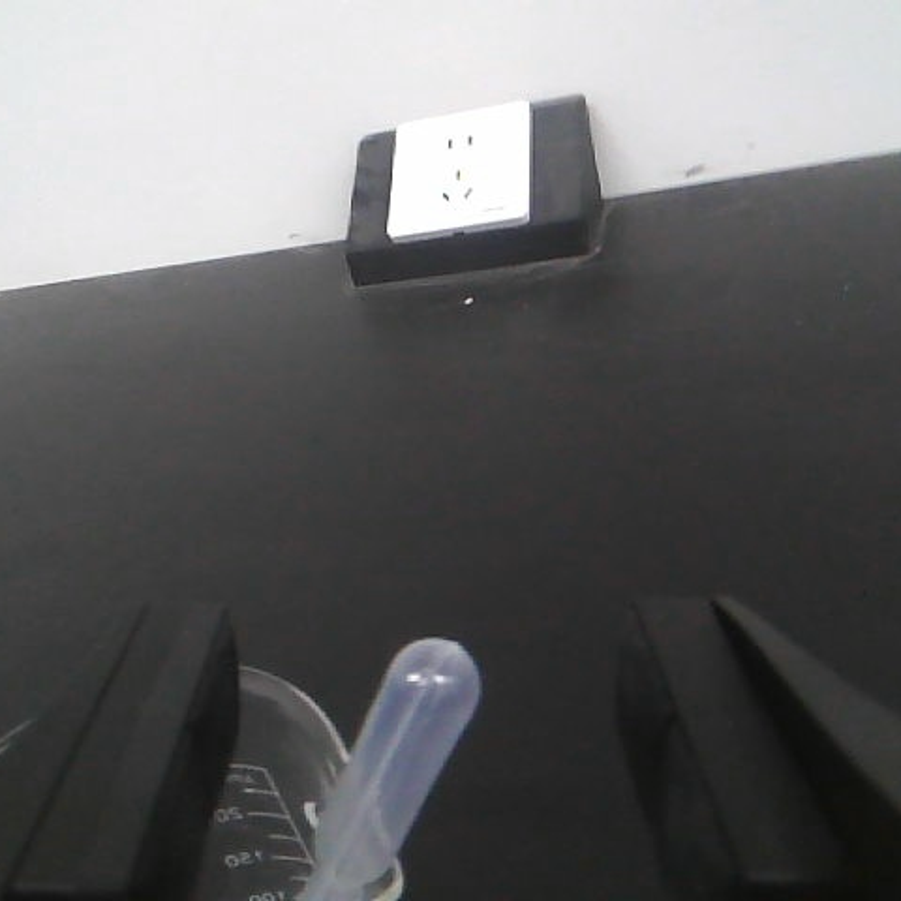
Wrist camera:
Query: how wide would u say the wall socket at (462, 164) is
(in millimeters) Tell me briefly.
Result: 88 mm wide.
